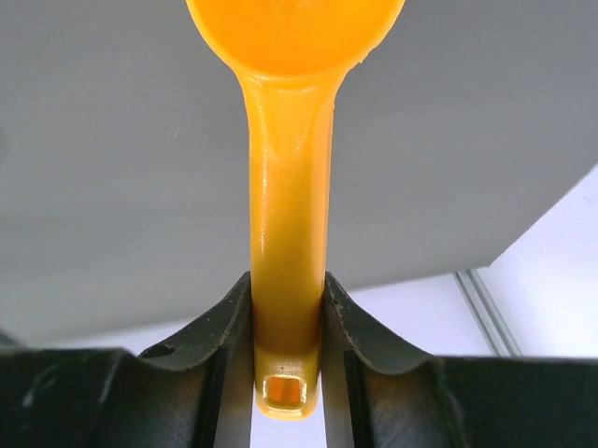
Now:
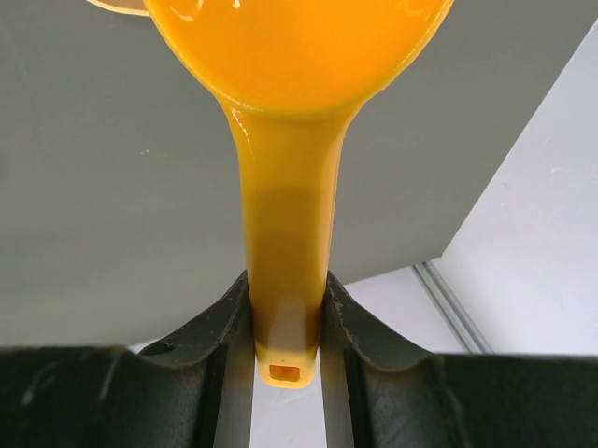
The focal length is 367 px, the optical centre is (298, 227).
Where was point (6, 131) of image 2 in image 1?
[5, 102]
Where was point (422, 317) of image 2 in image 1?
[460, 330]
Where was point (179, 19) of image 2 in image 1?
out of view
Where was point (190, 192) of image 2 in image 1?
[221, 184]
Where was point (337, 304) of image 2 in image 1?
on the gripper
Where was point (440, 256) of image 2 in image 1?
[488, 265]
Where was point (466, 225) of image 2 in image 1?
[526, 237]
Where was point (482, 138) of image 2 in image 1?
[572, 144]
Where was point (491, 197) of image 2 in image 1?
[565, 210]
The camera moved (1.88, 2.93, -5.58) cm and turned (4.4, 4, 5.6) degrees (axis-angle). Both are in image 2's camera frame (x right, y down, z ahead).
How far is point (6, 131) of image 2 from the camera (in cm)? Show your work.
Same point in image 1: (5, 102)
Lens distortion: small
Corrected for the turn = (5, 102) rotated by (-4.4, -4, -5.6) degrees = (-43, 157)
Shift in x = -43 - 6 = -49 px
Pixels from centre = -43 - 298 = -341 px
Depth = (focal length × move right - pixels from centre × move ahead) / shift = (367 × 1.88 - (-341) × (-5.58)) / (-49) = (689.96 - 1902.78) / (-49) = -1212.82 / (-49) = 24.8 cm
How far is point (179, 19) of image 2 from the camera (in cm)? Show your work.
Same point in image 1: out of view, so can't triangulate
Estimated depth ≈ 7.5 cm
